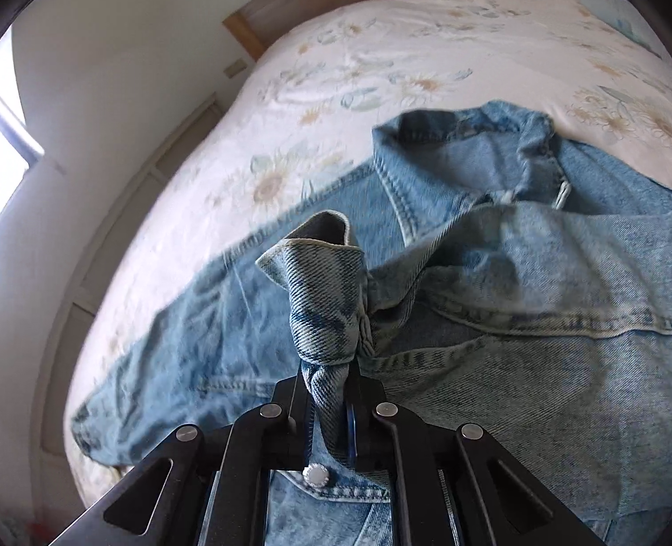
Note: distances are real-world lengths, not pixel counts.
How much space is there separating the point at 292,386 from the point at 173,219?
0.548 m

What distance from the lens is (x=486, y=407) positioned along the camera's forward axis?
9.7 centimetres

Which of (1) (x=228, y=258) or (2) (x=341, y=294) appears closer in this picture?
(2) (x=341, y=294)

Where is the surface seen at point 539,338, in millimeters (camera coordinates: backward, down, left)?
(-99, 30, -95)

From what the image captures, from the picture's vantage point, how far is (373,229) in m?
0.198

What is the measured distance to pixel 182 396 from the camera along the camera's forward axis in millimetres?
199

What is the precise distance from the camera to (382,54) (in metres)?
0.476

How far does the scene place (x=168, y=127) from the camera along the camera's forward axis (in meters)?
1.152

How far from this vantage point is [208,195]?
45.5 cm

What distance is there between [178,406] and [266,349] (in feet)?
0.373

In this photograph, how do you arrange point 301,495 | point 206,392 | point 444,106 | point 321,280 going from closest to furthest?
point 321,280 < point 301,495 < point 206,392 < point 444,106

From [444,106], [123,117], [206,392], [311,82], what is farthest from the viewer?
[123,117]

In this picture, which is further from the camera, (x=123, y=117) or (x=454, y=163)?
(x=123, y=117)

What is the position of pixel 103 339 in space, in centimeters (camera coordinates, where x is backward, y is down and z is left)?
(-41.6, 13.8, 49.9)

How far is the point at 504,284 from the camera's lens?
0.117m

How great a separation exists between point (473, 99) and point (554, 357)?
11.52 inches

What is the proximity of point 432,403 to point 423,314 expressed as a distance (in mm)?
45

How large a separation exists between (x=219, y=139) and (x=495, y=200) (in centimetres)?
77.6

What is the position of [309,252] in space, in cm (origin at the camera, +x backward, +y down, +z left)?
(-8.5, -0.6, 0.8)

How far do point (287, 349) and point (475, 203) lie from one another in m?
0.156

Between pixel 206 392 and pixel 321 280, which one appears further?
pixel 206 392

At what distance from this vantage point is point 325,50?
64.6 centimetres

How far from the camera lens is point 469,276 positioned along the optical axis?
12.7cm
